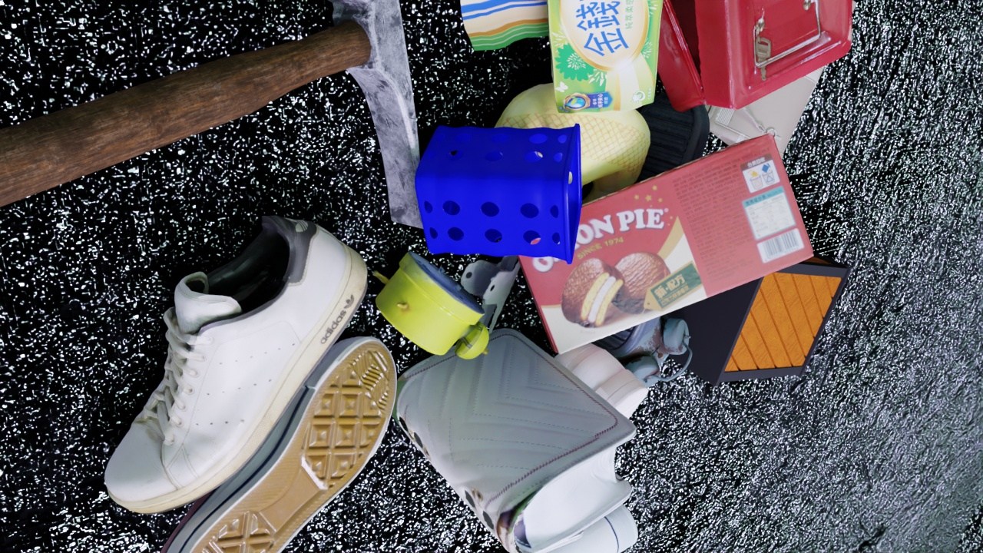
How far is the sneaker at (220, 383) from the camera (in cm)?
49.1
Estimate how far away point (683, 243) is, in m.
0.59
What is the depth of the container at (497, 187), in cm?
54.7
